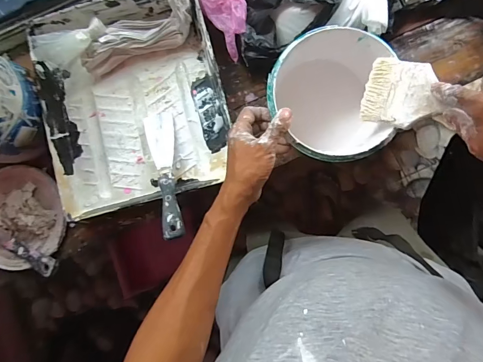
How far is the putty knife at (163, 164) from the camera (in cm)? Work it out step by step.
Edges: (158, 113), (170, 239)
Real size across the line of sight ≈ 19.8 cm
Size in the image = √((170 − 158)² + (239 − 113)²) = 127 px
Focal length ≈ 340 px
Distance from the camera = focal length × real size ÷ size in the image = 340 × 19.8 ÷ 127 = 53.0 cm
